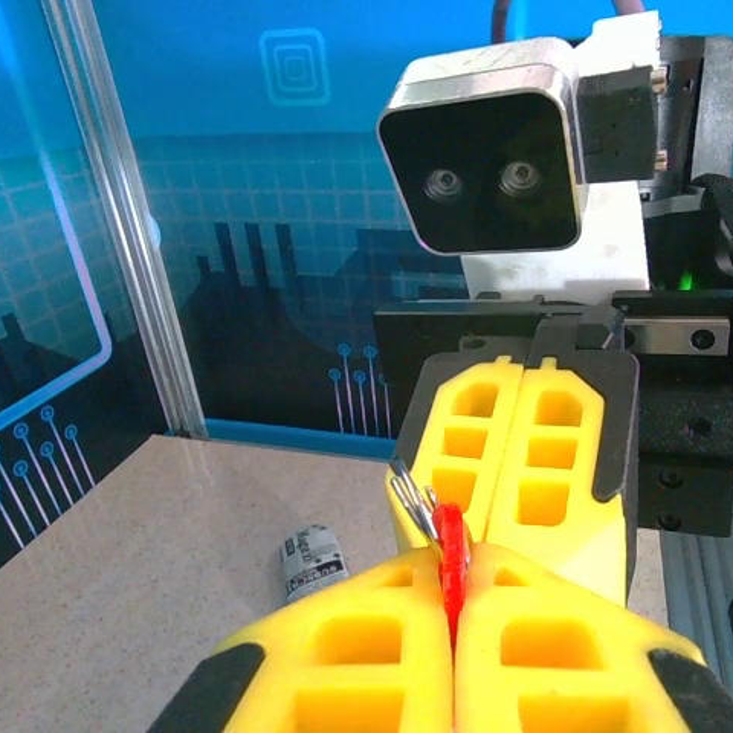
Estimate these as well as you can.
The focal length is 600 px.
Tell me the gap between the fingertips and the red tag. (Unit: cm)
1.7

